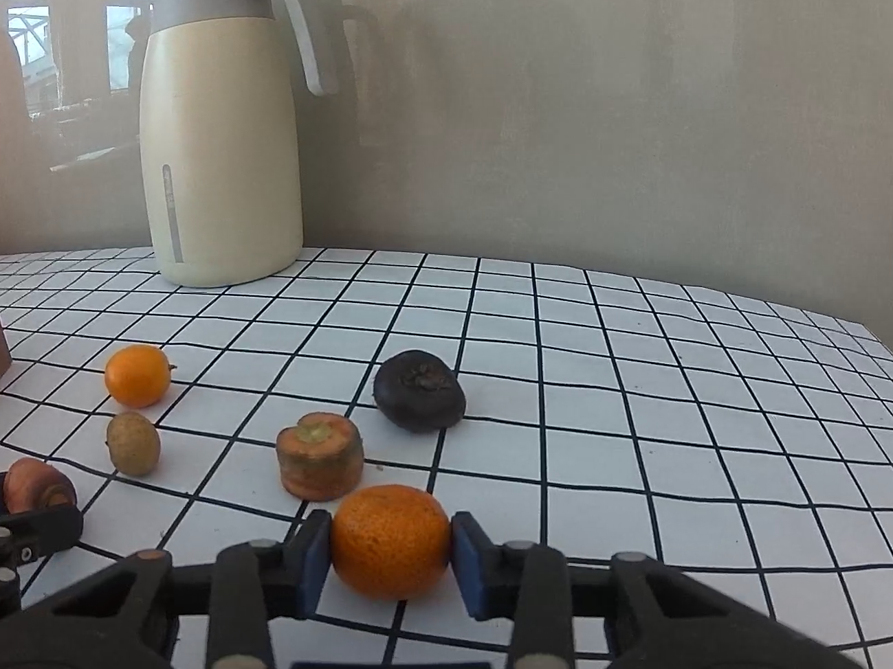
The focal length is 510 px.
**Question:** Of the two, the small orange near (135, 373) and the cream thermos jug, which is closest to the camera?
**Answer:** the small orange

**Question:** Is the dark fruit near (418, 392) small enough across to fit a 0.02m opening?
**Answer:** no

